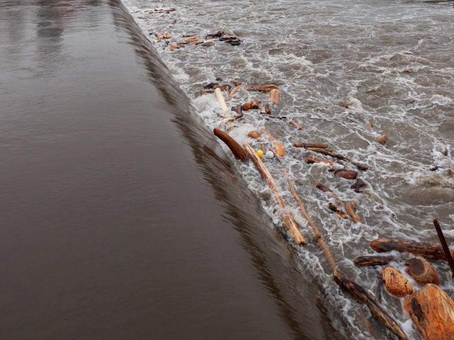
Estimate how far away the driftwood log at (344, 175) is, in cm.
673.0
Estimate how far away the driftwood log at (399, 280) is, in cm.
438.7
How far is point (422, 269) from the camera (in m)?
4.59
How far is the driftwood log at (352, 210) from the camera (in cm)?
577.1
